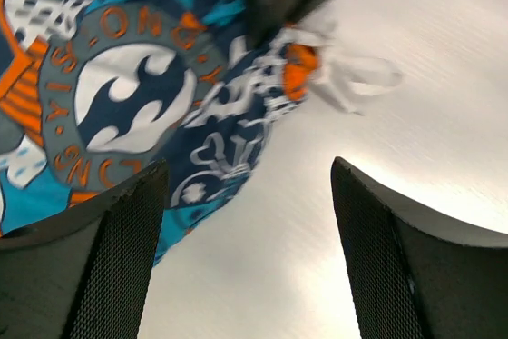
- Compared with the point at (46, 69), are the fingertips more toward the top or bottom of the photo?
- bottom
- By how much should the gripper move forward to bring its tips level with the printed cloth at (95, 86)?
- approximately 0.119 metres
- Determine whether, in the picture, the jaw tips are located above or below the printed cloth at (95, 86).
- below
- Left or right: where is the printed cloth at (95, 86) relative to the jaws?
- left
